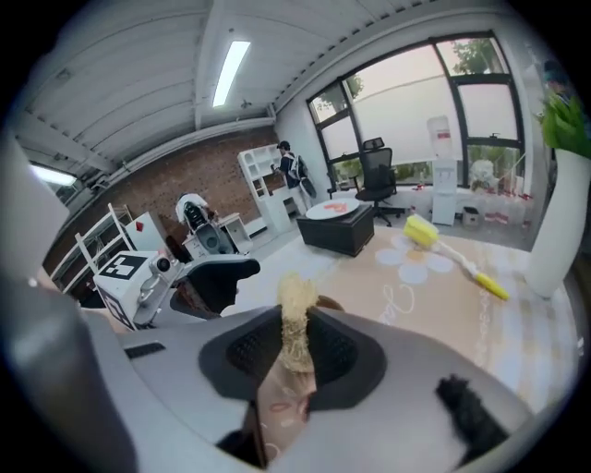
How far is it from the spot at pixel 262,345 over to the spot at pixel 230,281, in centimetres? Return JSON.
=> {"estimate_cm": 13.7}
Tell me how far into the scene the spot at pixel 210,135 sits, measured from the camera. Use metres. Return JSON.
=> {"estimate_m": 2.256}
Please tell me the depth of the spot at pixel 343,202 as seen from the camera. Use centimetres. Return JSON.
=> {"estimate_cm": 41.5}
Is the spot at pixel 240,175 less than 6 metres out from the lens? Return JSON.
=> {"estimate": true}
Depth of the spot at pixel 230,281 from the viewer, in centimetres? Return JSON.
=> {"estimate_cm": 19.3}
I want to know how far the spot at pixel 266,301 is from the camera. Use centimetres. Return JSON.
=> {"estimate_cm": 32.0}
